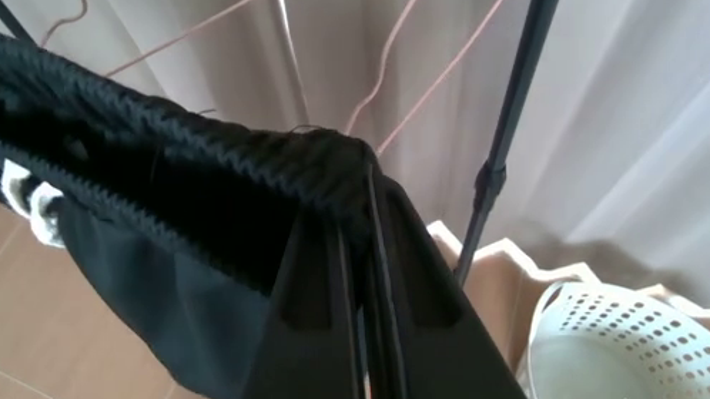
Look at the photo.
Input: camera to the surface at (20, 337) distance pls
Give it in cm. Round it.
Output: 136
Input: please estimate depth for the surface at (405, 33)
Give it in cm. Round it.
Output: 75
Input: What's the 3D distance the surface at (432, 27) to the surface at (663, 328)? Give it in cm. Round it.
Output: 82
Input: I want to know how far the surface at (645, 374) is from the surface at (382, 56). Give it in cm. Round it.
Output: 98
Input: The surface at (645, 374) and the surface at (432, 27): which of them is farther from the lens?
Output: surface at (645, 374)
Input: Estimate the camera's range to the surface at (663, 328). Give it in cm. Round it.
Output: 103
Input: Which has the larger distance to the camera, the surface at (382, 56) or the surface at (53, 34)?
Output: surface at (53, 34)
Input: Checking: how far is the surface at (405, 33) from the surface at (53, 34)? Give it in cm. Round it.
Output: 88
